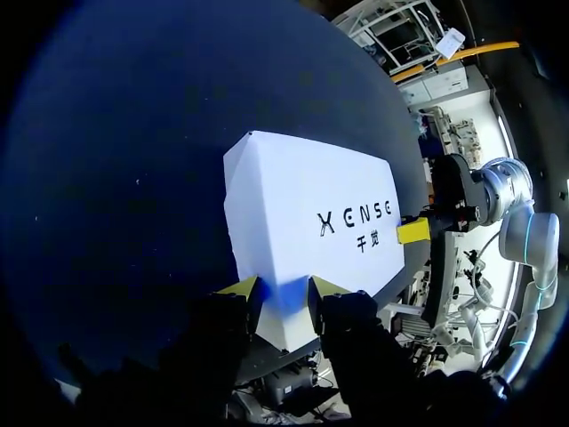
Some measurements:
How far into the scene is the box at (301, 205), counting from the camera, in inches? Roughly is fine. 4 inches.
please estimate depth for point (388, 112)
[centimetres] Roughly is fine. 37 centimetres.
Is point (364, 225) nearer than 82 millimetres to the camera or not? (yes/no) No.
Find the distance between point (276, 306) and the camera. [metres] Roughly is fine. 0.09 metres.
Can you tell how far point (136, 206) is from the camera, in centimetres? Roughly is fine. 9 centimetres.
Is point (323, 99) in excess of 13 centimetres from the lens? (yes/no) Yes.
